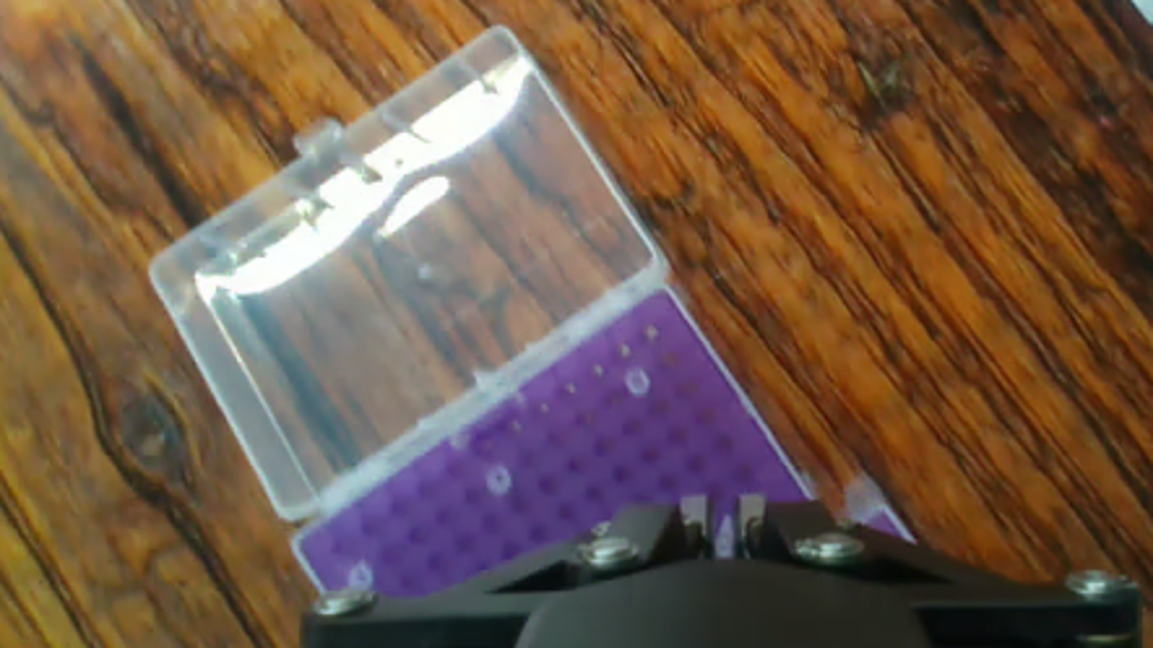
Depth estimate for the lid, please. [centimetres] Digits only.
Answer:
35.9
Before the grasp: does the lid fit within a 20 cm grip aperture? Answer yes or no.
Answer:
yes
